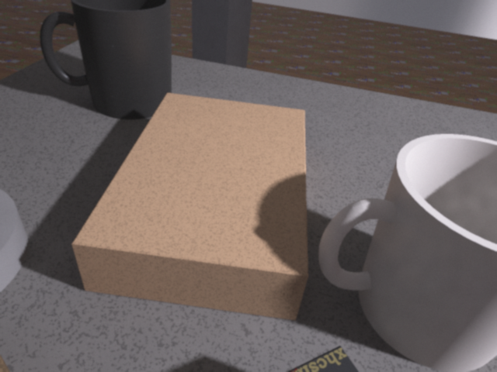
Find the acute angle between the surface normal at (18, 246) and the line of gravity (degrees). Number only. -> 90
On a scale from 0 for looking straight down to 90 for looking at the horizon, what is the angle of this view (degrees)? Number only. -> 52
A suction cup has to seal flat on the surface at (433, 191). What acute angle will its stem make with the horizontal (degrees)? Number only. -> 4
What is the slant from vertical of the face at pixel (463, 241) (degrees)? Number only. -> 2
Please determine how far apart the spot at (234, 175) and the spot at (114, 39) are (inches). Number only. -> 7
